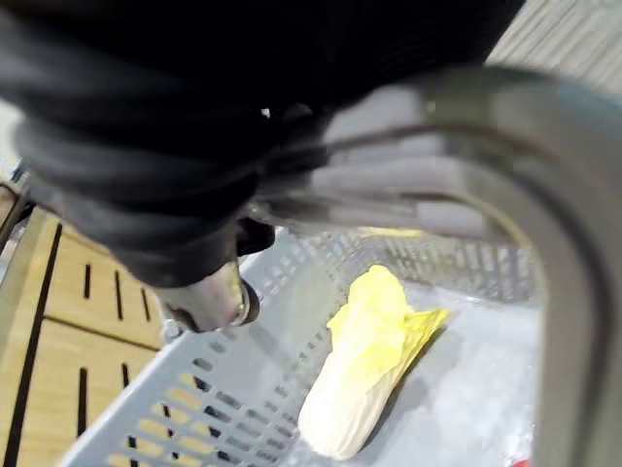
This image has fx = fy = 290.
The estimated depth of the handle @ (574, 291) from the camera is 5 centimeters.
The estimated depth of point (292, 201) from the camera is 8 centimeters.
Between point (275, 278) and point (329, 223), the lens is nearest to point (329, 223).
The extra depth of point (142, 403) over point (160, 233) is 15 centimeters.
